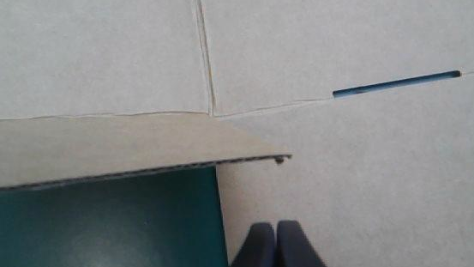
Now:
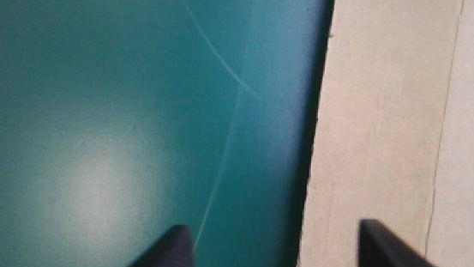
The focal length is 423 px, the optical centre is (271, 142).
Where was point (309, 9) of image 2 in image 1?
out of view
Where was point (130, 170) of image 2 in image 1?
out of view
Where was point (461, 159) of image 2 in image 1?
out of view
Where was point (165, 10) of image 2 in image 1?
out of view
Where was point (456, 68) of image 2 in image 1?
out of view
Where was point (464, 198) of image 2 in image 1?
out of view
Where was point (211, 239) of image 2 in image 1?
out of view
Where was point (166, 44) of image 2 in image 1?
out of view
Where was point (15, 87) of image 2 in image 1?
out of view
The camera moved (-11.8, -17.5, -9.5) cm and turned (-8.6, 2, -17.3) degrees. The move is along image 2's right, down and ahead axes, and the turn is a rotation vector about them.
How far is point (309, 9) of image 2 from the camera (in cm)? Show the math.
Same point in image 1: out of view, so can't triangulate
Depth ≈ 29.4 cm
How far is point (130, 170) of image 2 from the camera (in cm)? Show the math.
Same point in image 1: out of view, so can't triangulate
Depth ≈ 28.9 cm
